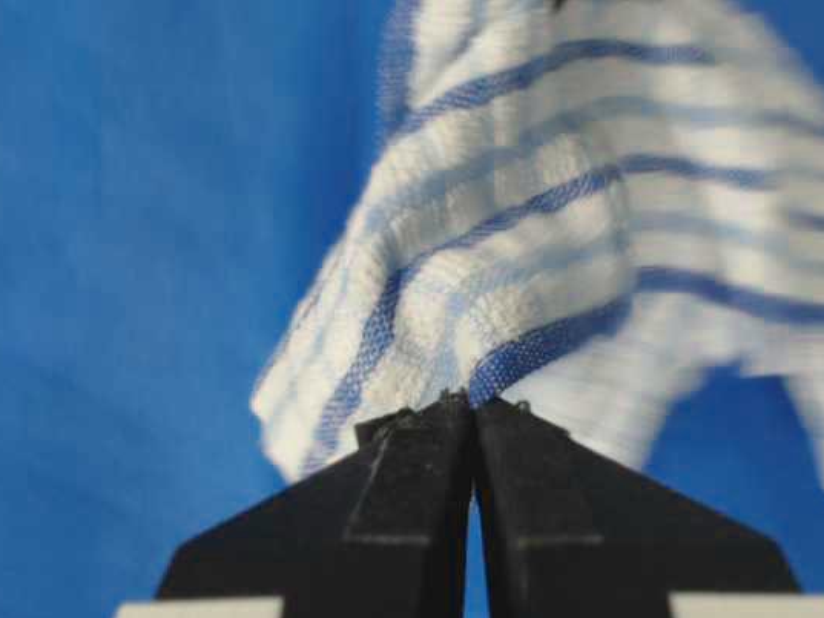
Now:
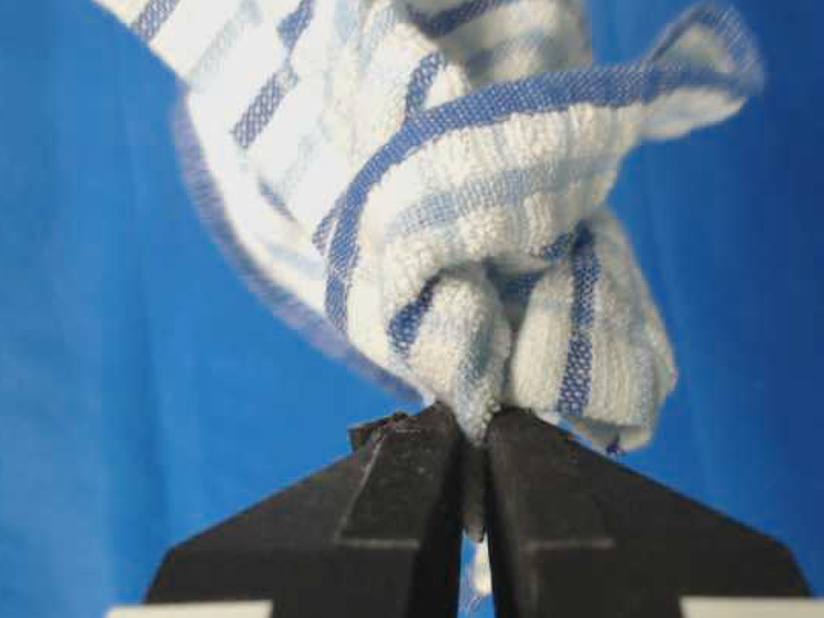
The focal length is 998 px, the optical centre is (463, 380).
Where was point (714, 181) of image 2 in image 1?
out of view
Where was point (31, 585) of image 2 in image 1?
[148, 499]
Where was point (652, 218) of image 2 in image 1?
out of view
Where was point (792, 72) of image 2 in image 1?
out of view
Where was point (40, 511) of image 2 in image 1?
[171, 388]
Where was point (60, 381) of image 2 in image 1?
[218, 188]
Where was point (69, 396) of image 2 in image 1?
[229, 213]
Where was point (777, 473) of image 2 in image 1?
out of view
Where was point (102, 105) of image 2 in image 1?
out of view
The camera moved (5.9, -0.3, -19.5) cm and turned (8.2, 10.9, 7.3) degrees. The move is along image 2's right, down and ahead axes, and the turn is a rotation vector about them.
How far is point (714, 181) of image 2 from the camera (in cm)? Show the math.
Match in image 1: out of view, so can't triangulate
Depth by eye ≈ 56.8 cm
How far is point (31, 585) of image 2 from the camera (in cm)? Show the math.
Match in image 1: (148, 499)
Lens distortion: small
Without the rotation = (148, 499) rotated by (-8.2, -10.9, -7.3) degrees = (-61, 721)
Shift in y = 721 - 585 = 136 px
Pixels from centre = 721 - 380 = 341 px
Depth = (focal length × move down - pixels from centre × move ahead) / shift = (998 × (-0.3) - 341 × (-19.5)) / 136 = (-299.4 - (-6649.5)) / 136 = 6350.1 / 136 = 46.7 cm
